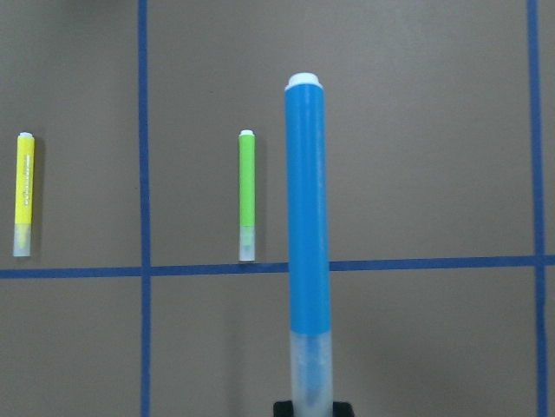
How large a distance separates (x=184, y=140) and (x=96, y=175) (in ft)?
0.333

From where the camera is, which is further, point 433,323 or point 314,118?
point 433,323

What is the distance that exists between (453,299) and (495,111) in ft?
0.606

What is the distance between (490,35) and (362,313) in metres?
0.297

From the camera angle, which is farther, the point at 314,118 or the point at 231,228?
the point at 231,228

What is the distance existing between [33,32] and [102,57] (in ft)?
0.296

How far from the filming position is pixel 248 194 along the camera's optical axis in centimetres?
39.6

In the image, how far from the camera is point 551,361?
1.220ft

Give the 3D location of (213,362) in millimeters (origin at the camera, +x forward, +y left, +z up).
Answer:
(407, 65, -158)

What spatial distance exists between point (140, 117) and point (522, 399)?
467 mm

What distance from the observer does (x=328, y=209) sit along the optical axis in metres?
0.399

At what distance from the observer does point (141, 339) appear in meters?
0.412

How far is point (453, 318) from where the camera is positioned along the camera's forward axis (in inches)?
15.10

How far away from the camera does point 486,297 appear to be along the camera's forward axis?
381mm

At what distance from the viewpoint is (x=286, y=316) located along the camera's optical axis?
1.303ft

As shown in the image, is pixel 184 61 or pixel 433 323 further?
pixel 184 61

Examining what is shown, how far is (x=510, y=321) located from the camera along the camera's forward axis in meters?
0.378

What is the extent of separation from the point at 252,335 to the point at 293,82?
313 millimetres

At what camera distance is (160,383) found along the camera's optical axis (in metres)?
0.409

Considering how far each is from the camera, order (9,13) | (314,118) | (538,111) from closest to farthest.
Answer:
1. (314,118)
2. (538,111)
3. (9,13)

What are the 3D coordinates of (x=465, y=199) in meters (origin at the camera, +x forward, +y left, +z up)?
(0.385, -0.180, 0.007)

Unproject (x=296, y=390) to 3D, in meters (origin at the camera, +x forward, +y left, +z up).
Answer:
(0.142, -0.007, -0.065)

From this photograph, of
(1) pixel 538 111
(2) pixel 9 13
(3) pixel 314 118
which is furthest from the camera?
(2) pixel 9 13
